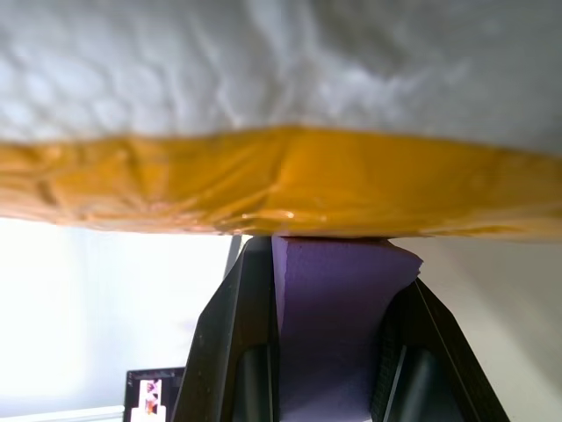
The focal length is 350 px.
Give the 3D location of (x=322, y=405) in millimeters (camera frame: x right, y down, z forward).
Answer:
(9, 41, 73)

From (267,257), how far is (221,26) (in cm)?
4.7

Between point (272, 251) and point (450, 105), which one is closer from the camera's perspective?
point (450, 105)

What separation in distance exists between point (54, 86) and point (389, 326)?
68mm

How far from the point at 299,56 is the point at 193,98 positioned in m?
0.015

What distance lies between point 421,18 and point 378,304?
0.160 feet

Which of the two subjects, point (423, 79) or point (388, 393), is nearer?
point (423, 79)

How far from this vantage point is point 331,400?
0.073 meters

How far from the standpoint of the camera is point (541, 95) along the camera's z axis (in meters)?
0.044

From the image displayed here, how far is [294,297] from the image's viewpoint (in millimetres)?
64

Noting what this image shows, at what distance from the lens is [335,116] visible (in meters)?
0.048

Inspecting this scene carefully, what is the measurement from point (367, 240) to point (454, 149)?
2.2cm

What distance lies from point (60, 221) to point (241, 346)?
0.137 ft

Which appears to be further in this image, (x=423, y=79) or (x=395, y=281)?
(x=395, y=281)

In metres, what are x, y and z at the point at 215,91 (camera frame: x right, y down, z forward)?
(-0.009, -0.016, 0.045)

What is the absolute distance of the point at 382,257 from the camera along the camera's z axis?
0.063 metres

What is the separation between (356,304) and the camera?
66 millimetres

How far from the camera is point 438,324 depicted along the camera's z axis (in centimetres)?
6.6

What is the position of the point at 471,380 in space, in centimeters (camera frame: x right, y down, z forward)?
(3.3, 2.9, 5.9)

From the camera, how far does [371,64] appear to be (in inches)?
1.72

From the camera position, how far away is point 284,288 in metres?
0.063
